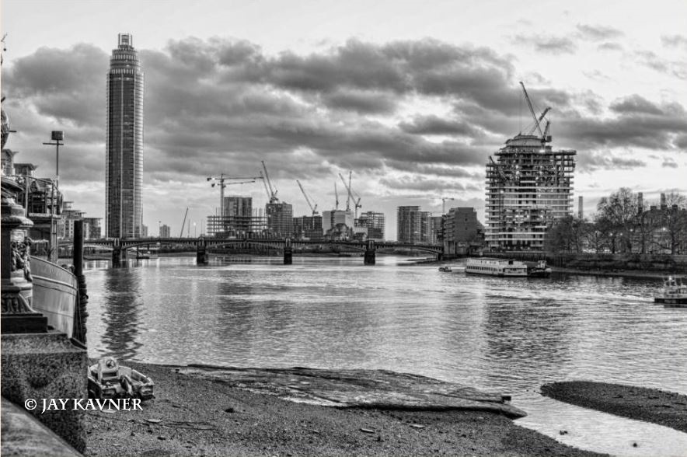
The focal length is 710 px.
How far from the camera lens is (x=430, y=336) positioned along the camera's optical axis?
46.9 m

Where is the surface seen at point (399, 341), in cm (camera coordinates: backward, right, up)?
(-4431, 349, -709)

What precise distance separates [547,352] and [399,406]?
64.1 ft

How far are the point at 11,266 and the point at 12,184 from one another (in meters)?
10.6

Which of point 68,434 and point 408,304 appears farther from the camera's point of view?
point 408,304

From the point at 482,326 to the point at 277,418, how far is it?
36384 mm

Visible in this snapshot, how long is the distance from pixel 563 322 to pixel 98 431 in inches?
1867

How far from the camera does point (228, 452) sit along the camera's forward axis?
14695 mm

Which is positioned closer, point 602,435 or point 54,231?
point 602,435

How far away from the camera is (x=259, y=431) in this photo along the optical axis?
17.2 m

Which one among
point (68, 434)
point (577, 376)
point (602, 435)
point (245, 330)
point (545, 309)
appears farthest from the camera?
point (545, 309)

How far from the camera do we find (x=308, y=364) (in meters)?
35.3

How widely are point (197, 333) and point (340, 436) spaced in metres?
31.0

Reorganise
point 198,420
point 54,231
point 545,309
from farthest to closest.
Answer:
point 545,309 → point 54,231 → point 198,420

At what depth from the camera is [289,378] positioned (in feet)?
90.1

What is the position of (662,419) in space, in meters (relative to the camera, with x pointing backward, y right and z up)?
(-24.33, 10.99, -6.57)

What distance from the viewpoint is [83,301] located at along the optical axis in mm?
42062

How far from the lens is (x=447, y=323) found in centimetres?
5478

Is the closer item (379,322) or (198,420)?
(198,420)

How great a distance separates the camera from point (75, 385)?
998 centimetres

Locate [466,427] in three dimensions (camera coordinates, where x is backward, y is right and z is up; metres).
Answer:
(-21.73, 3.79, -6.13)

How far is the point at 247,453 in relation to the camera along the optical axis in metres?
14.9

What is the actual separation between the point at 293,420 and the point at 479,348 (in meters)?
24.0
